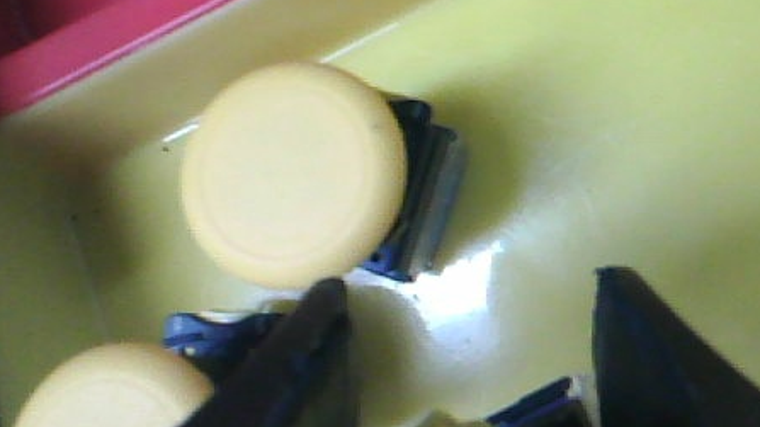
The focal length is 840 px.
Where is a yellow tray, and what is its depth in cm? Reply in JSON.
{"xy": [708, 28], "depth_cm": 21.1}
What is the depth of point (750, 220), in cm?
20.1
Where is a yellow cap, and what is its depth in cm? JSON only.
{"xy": [293, 174], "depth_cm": 14.1}
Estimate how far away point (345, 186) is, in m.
0.139
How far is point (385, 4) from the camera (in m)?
0.220
